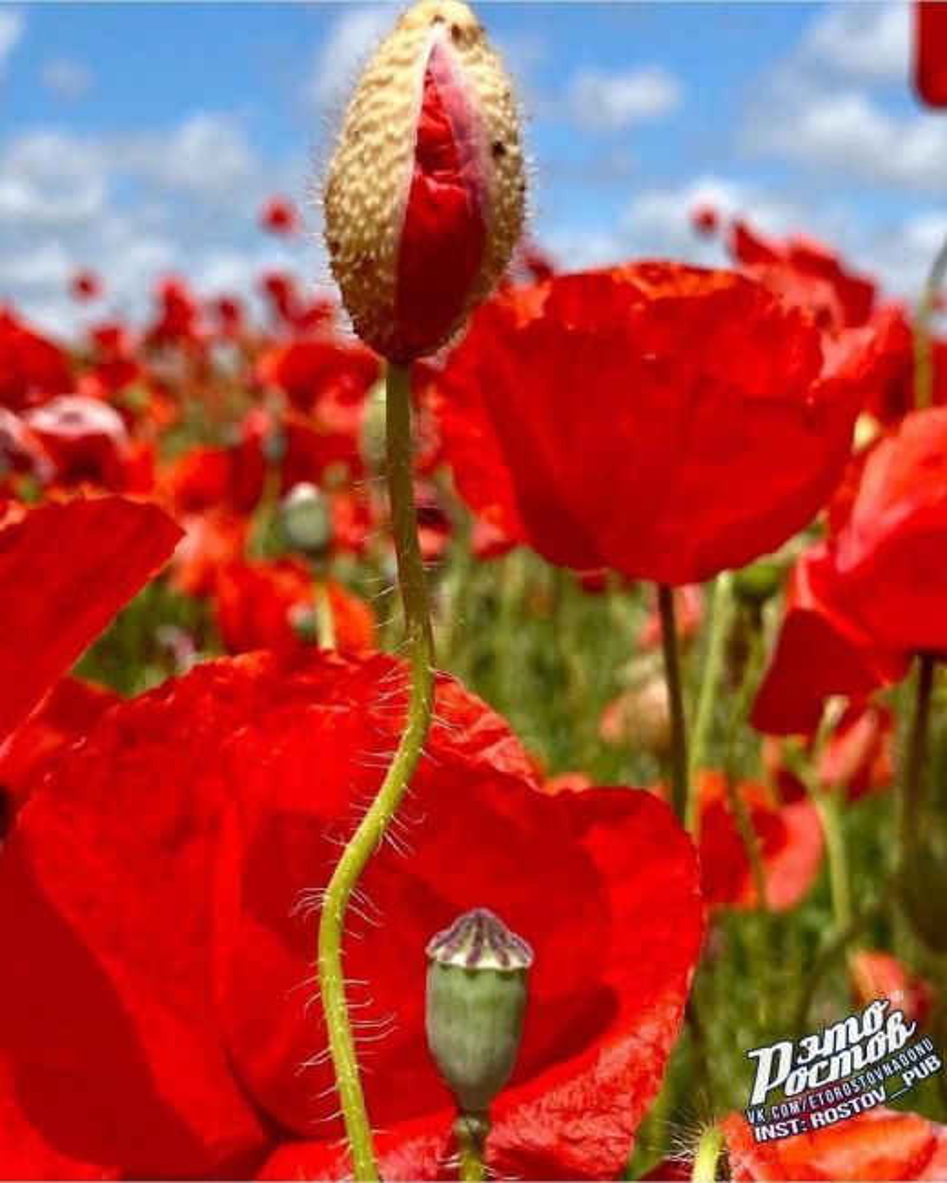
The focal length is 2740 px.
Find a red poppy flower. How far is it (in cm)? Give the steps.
Location: (647, 421)
Edges: (439, 410), (851, 428)
Size in the image = √((851 − 439)² + (428 − 410)²) = 412 px
Physical size ≈ 5.7 cm
Distance from the camera = focal length × physical size / size in the image = 2740 × 5.7 / 412 = 37.9 cm
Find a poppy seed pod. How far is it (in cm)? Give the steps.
Location: (476, 1005)
Edges: (472, 1112), (479, 909)
Size in the image = √((479 − 472)² + (1112 − 909)²) = 203 px
Physical size ≈ 2.0 cm
Distance from the camera = focal length × physical size / size in the image = 2740 × 2.0 / 203 = 27.0 cm
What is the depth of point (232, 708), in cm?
30.9
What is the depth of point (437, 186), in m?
0.27
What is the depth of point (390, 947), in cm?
30.5
